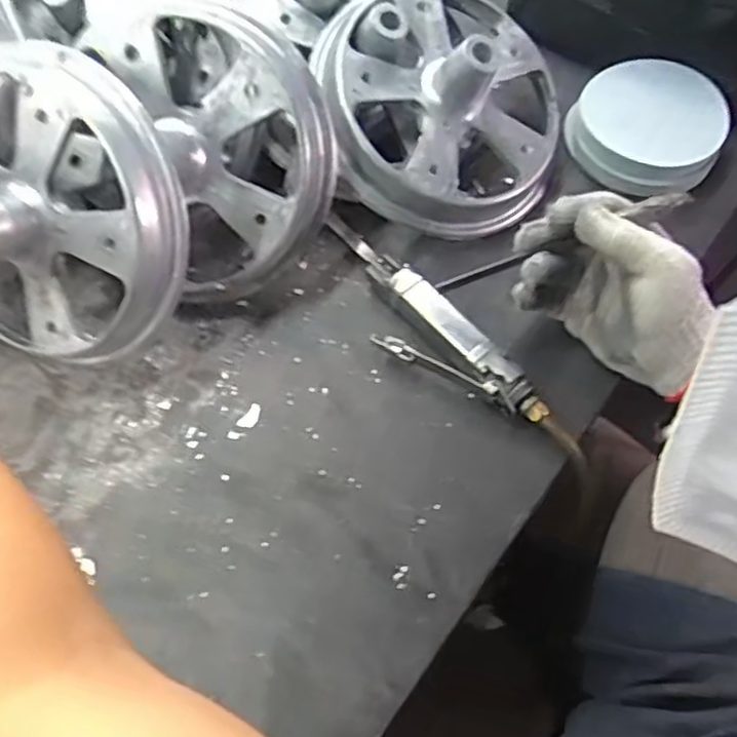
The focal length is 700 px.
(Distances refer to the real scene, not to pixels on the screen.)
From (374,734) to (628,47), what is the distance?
0.540m

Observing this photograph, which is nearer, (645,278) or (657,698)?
(645,278)

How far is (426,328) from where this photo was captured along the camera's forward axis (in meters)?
0.520

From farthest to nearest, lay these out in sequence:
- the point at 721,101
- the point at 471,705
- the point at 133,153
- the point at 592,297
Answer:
the point at 471,705 > the point at 721,101 > the point at 592,297 > the point at 133,153

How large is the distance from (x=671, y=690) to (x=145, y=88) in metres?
0.559

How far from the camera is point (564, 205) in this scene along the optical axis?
0.467 metres

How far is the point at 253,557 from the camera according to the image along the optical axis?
466 millimetres

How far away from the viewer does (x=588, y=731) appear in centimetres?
52.4

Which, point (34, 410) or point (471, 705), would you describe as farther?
point (471, 705)

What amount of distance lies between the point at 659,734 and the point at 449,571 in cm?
19.6

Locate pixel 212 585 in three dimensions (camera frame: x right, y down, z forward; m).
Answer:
(-0.101, 0.141, 0.458)

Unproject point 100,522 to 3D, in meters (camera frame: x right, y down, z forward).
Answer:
(-0.182, 0.105, 0.478)

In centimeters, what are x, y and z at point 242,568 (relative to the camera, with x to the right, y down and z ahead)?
(-8.3, 13.2, 46.3)

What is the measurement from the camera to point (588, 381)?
0.506 meters

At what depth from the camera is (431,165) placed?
0.526 m

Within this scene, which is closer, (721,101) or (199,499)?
(199,499)

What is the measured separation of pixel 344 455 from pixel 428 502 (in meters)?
0.067

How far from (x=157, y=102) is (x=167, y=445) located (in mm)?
239

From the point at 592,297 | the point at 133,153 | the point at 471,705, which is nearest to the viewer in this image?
the point at 133,153

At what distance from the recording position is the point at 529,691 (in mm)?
908

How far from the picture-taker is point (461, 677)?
93.0 centimetres

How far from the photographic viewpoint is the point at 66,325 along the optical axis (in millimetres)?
480

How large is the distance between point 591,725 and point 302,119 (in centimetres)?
48.8
